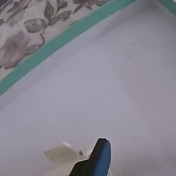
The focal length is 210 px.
**Question:** Tell me how far into the scene the point at [147, 147] sits, measured from the camera.
**Answer:** 13.9 cm

**Question:** If I drew a straight line from the point at [5, 151] to the point at [125, 169], how long would it be?
**Answer:** 13.6 cm

**Question:** Report the depth value at the point at [147, 163].
**Answer:** 13.4 cm

**Question:** camera to the point at [154, 53] distance pls
**Answer:** 16.8 cm

**Question:** Find the depth of the point at [104, 161].
**Answer:** 10.0 cm

**Question:** How far is the point at [125, 169] from me, looking through this camera?
**Answer:** 13.9 cm

**Question:** Give me the direct distance from the point at [104, 161] to the point at [2, 131].
**Answer:** 16.1 cm

